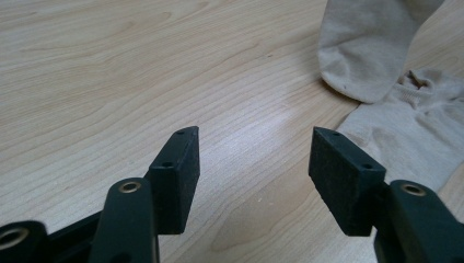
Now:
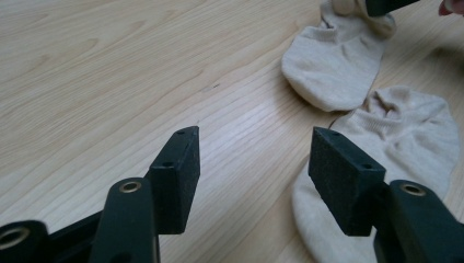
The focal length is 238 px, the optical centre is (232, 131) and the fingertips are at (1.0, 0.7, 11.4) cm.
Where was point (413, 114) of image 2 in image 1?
[443, 91]
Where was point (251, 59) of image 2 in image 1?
[299, 39]
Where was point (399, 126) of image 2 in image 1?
[430, 99]
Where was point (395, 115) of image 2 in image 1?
[427, 89]
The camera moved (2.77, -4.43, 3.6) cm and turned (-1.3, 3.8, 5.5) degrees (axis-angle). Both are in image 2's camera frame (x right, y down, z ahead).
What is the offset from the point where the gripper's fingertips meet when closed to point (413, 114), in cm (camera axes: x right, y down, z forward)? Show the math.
In image 1: (443, 91)
Lens distortion: small
With the camera's turn undone = (443, 91) rotated by (1.3, -3.8, -5.5) degrees = (413, 69)
Parallax in y = 69 - 114 = -45 px
Pixels from centre = 69 - 131 = -62 px
Depth = (focal length * move down - pixels from centre * move ahead) / parallax = (238 * (-4.43) - (-62) * 3.6) / (-45) = (-1054.34 - (-223.2)) / (-45) = -831.14 / (-45) = 18.5 cm
Right of the camera = (x - centre x) * depth / focal length = (413 - 232) * 18.5 / 238 = 14.1 cm
Down from the camera = (y - centre y) * depth / focal length = (114 - 131) * 18.5 / 238 = -1.3 cm
From the fingertips = (right, down, depth) - fingertips = (14.1, -1.3, 18.5) - (1.0, 0.7, 11.4) = (13.1, -2.0, 7.1) cm
Between the fingers? no
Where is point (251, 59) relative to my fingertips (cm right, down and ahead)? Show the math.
In image 1: (299, 39)
Lens distortion: small
With the camera's turn undone = (299, 39) rotated by (1.3, -3.8, -5.5) degrees = (274, 29)
Parallax in y = 29 - 59 = -30 px
Pixels from centre = 29 - 131 = -102 px
Depth = (focal length * move down - pixels from centre * move ahead) / parallax = (238 * (-4.43) - (-102) * 3.6) / (-30) = (-1054.34 - (-367.2)) / (-30) = -687.14 / (-30) = 22.9 cm
Right of the camera = (x - centre x) * depth / focal length = (251 - 232) * 22.9 / 238 = 1.8 cm
Down from the camera = (y - centre y) * depth / focal length = (59 - 131) * 22.9 / 238 = -6.9 cm
From the fingertips = (right, down, depth) - fingertips = (1.8, -6.9, 22.9) - (1.0, 0.7, 11.4) = (0.8, -7.6, 11.5) cm
Between the fingers? no
